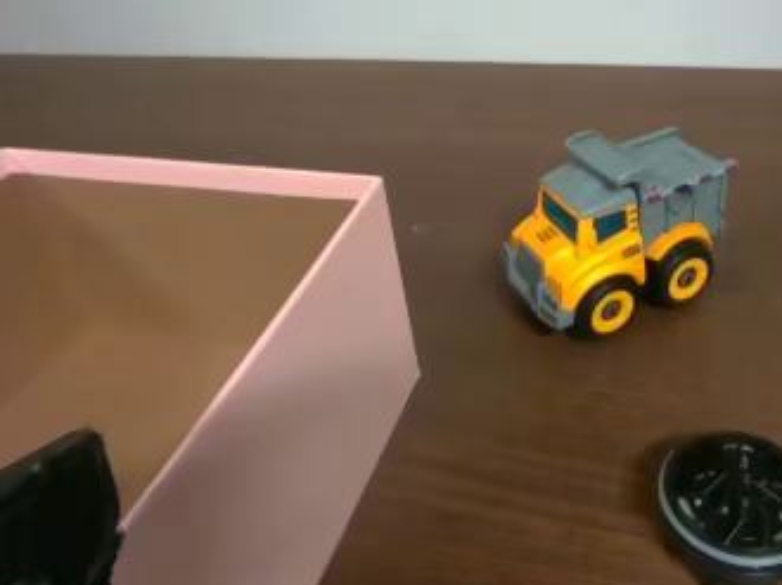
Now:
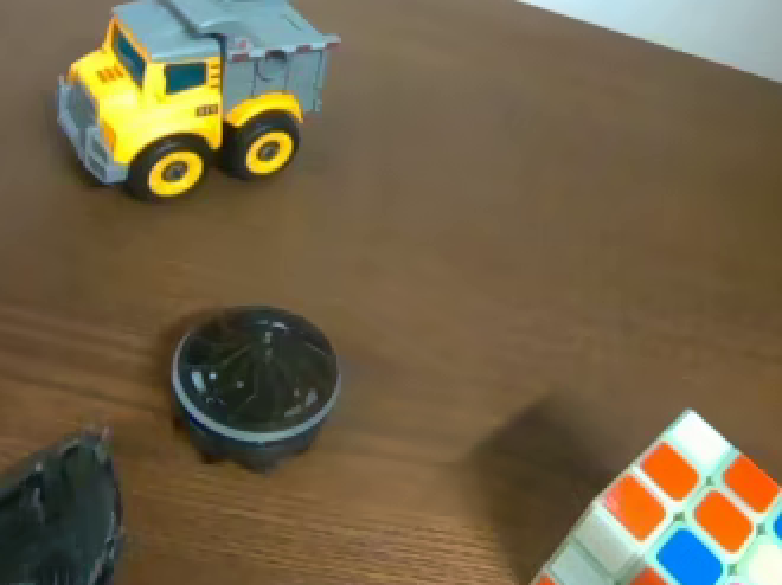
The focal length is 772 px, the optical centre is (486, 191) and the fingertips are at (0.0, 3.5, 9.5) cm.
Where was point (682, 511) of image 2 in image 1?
out of view
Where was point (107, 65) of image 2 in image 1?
[543, 227]
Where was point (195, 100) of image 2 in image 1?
[620, 244]
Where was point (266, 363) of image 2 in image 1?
[747, 488]
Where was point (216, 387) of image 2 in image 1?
[704, 513]
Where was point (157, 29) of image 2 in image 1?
[581, 189]
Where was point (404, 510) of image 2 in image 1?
out of view
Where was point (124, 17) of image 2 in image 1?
[551, 185]
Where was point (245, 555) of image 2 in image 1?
out of view
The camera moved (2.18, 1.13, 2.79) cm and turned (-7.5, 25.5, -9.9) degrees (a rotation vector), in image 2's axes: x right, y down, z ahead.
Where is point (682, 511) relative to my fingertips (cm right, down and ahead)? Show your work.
In image 1: out of view, so can't triangulate
Estimated depth ≈ 21.3 cm
Right of the camera = (x − centre x) × depth / focal length = (682 − 486) × 21.3 / 772 = 5.4 cm
Down from the camera = (y − centre y) × depth / focal length = (511 − 191) × 21.3 / 772 = 8.8 cm
Offset = (right, down, depth) − fingertips = (5.4, 8.8, 21.3) − (0.0, 3.5, 9.5) = (5.4, 5.3, 11.8) cm
If I closed now, would that point be between the fingertips? no
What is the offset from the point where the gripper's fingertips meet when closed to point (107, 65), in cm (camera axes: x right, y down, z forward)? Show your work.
In image 1: (543, 227)
Lens distortion: small
Without the rotation = (543, 227) rotated by (7.5, -25.5, 9.9) degrees = (188, 102)
Shift in x = 188 − 107 = 81 px
Pixels from centre = 188 − 486 = -298 px
Depth = (focal length × move right − pixels from centre × move ahead) / shift = (772 × 2.18 − (-298) × 2.79) / 81 = (1682.96 − (-831.42)) / 81 = 2514.38 / 81 = 31.0 cm
Right of the camera = (x − centre x) × depth / focal length = (107 − 486) × 31.0 / 772 = -15.2 cm
Down from the camera = (y − centre y) × depth / focal length = (65 − 191) × 31.0 / 772 = -5.1 cm
Offset = (right, down, depth) − fingertips = (-15.2, -5.1, 31.0) − (0.0, 3.5, 9.5) = (-15.2, -8.6, 21.5) cm
If I closed now, would that point be between the fingertips? no
